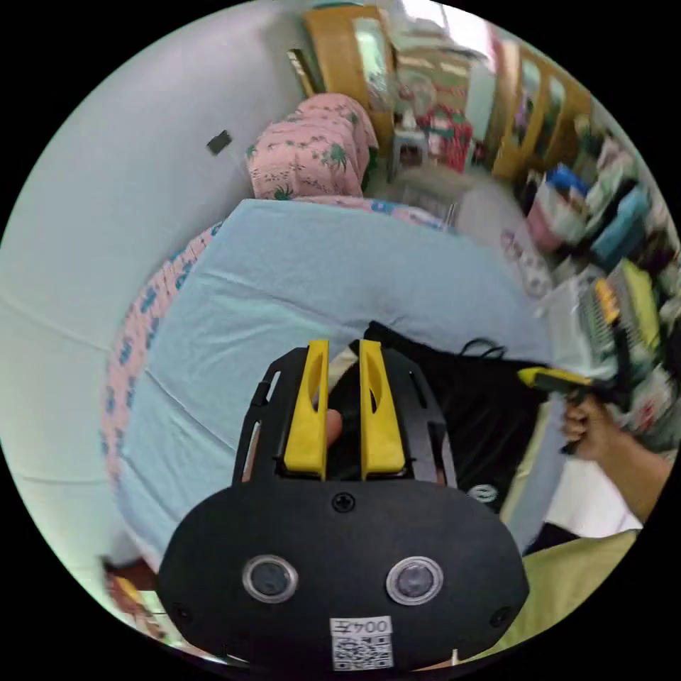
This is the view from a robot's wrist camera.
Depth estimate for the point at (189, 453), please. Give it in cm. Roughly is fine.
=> Close to 38 cm.
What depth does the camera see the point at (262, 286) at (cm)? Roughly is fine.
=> The camera is 45 cm from the point at (262, 286).
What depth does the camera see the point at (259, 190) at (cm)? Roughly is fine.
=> Depth: 105 cm.
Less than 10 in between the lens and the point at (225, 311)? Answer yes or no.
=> no
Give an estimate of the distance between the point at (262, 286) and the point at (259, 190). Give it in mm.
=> Looks like 1173 mm.
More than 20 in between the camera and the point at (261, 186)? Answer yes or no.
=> yes
